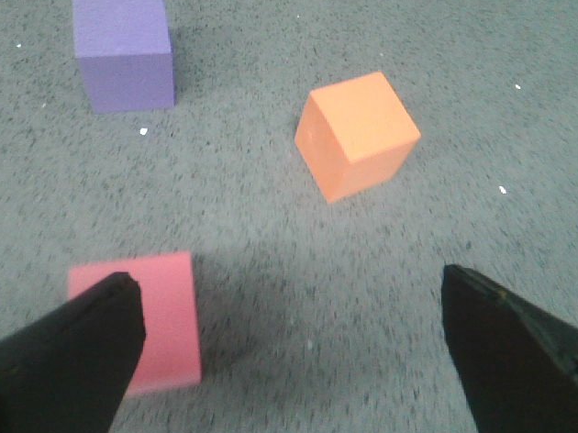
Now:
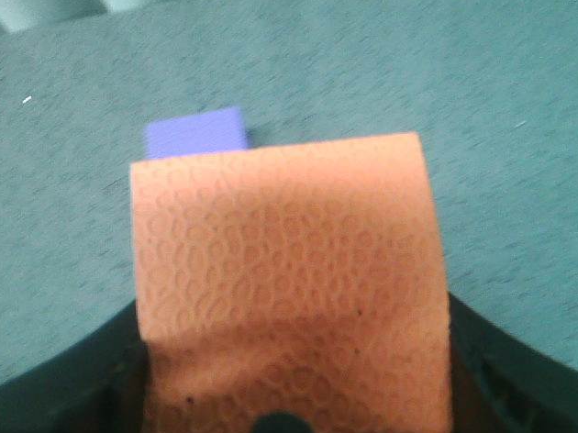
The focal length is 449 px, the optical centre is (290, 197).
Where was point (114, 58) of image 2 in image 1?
out of view
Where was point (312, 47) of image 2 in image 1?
out of view
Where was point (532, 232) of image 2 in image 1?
hidden
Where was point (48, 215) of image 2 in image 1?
out of view
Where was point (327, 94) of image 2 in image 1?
[231, 12]
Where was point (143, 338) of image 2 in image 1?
moved
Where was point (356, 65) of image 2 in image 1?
out of view
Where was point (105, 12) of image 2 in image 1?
out of view
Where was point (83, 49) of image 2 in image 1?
out of view
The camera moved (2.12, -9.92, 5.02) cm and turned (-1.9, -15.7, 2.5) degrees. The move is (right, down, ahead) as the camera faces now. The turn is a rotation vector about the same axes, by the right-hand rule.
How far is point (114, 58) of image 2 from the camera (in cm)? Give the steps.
Same point in image 1: out of view, so can't triangulate
Depth by eye ≈ 38.4 cm
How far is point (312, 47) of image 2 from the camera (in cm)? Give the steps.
Same point in image 1: out of view, so can't triangulate
Depth by eye ≈ 37.0 cm
